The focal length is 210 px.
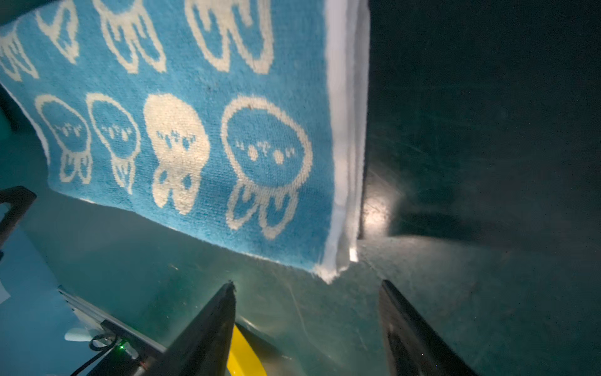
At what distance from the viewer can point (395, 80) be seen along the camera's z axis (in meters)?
0.082

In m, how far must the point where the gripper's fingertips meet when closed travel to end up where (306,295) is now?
0.066

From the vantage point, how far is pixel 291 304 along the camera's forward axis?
0.538ft

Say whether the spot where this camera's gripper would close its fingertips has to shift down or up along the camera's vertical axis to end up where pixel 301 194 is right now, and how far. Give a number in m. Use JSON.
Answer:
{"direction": "up", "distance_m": 0.043}

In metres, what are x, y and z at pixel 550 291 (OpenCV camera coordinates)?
(0.106, 0.045, 0.089)

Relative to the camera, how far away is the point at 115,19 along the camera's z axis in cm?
10.1

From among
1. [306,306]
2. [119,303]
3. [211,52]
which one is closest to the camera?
[211,52]

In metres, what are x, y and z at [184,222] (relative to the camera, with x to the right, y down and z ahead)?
(-0.071, 0.026, 0.129)

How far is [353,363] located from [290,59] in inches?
7.81

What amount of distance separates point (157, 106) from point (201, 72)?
42mm

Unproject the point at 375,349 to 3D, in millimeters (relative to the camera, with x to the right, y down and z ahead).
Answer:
(51, 111, 145)

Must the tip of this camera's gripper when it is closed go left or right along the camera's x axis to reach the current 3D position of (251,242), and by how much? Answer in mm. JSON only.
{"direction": "left", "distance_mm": 26}

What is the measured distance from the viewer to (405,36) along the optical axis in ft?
0.249

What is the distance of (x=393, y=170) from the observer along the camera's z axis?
9.5cm

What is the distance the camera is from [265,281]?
16.7 centimetres

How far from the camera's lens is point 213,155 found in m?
0.117

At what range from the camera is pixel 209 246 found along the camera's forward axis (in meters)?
0.179

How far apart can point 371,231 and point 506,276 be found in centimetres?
5.9

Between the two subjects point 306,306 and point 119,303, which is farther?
point 119,303

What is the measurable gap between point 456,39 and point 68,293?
31.35 inches

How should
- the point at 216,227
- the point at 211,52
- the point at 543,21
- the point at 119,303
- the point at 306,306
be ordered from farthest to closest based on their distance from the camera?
1. the point at 119,303
2. the point at 306,306
3. the point at 216,227
4. the point at 211,52
5. the point at 543,21

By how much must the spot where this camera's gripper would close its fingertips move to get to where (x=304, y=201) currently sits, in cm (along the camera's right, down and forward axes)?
(0.3, -4.0, 1.1)

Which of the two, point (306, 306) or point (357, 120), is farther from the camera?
point (306, 306)

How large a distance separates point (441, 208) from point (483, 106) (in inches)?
1.62

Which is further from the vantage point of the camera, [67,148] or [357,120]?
[67,148]

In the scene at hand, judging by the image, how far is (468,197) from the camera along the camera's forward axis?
88mm
